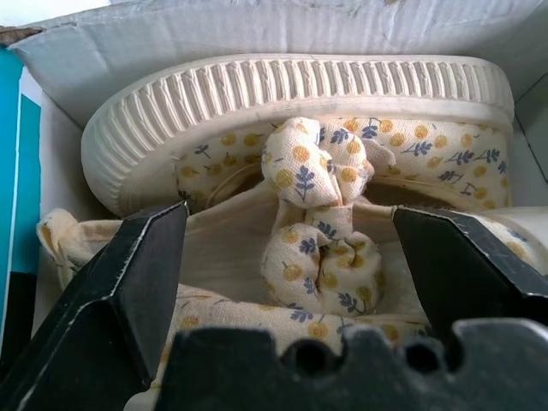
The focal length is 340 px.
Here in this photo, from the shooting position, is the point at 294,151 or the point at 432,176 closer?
the point at 294,151

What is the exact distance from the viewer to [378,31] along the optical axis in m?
0.13

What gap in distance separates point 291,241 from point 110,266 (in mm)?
60

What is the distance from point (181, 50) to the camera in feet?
0.41

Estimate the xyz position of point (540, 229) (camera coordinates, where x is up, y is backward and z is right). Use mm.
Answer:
(-8, -101, 82)

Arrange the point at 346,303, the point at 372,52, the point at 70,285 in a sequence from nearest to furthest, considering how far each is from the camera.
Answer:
the point at 70,285 → the point at 346,303 → the point at 372,52

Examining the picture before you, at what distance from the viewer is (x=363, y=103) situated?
125 mm

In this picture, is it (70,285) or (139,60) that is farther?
(139,60)

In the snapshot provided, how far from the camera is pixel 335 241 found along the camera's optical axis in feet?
0.38

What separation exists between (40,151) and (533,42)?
206 mm

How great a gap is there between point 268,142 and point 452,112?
0.07m

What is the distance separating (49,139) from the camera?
12.9cm

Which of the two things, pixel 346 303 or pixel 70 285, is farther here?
pixel 346 303

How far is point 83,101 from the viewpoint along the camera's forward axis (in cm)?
14.0

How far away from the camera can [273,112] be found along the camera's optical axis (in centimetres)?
12.3

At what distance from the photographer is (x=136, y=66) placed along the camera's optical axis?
0.13 metres

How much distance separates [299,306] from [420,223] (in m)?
0.04

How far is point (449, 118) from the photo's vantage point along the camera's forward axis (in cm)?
13.2

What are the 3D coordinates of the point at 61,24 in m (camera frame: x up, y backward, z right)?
(0.060, -0.111, -0.069)

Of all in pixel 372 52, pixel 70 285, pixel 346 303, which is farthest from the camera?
pixel 372 52

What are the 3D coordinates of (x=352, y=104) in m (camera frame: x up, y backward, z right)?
(0.037, -0.124, 0.031)

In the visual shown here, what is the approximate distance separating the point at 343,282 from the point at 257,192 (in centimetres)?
4.6

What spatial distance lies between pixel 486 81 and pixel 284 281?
11.4cm
